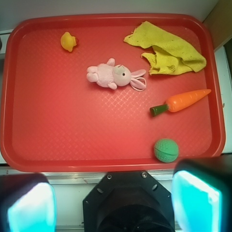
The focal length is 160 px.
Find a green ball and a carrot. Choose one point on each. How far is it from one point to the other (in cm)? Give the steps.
Green ball: pixel (166, 150), depth ≈ 26.6 cm
Carrot: pixel (181, 102), depth ≈ 28.8 cm
Difference across the image ≈ 9.0 cm
Depth difference = 28.8 − 26.6 = 2.2 cm
Distance = √(difference across the image² + depth difference²) = √(9.0² + 2.2²) = 9.3 cm
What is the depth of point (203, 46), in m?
0.32
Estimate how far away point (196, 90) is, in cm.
31.6
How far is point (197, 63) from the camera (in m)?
0.31
